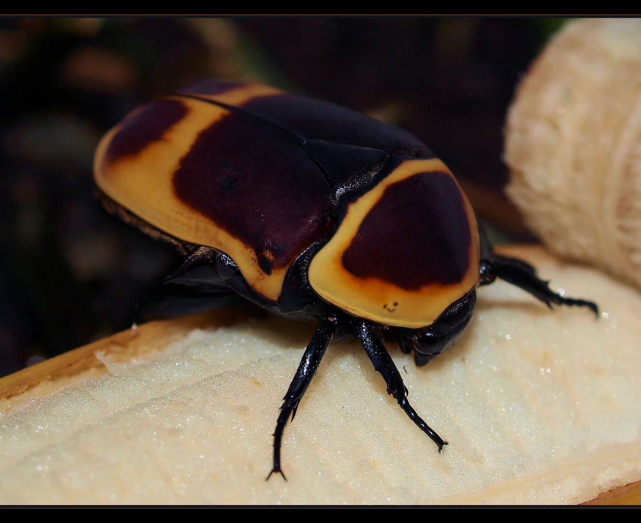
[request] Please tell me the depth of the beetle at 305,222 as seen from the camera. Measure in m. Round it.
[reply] 0.04
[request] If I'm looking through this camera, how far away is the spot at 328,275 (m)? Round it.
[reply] 0.04
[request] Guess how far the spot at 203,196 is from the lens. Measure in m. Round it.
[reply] 0.05
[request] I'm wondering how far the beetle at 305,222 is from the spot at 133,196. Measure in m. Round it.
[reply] 0.01
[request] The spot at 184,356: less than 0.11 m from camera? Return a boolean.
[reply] True
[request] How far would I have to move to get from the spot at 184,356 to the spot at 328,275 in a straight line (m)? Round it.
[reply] 0.01
